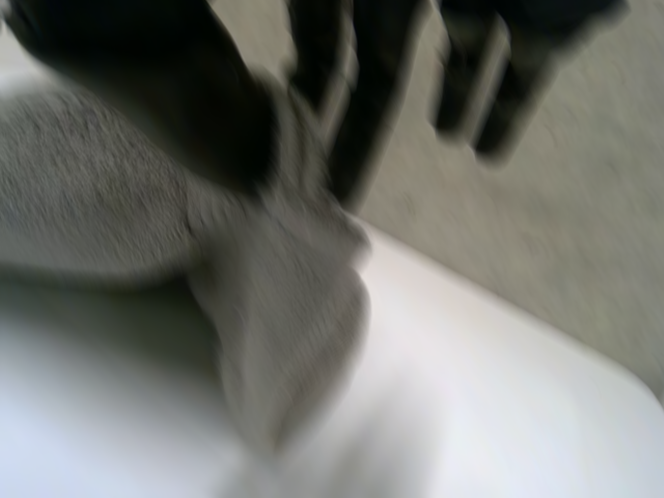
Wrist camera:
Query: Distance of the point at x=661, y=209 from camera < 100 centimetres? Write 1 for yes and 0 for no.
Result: 1
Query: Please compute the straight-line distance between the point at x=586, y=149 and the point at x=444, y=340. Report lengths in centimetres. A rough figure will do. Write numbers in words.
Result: thirty-five centimetres
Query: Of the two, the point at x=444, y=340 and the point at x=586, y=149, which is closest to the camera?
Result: the point at x=444, y=340
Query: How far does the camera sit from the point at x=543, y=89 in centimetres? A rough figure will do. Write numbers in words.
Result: fifty-nine centimetres
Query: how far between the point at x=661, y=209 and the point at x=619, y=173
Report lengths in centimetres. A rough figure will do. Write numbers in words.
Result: seven centimetres
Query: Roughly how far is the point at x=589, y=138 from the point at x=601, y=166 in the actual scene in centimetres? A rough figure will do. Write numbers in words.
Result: four centimetres
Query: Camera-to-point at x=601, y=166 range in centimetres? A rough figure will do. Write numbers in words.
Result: fifty-seven centimetres
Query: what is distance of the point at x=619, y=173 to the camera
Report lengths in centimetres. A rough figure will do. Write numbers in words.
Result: fifty-seven centimetres
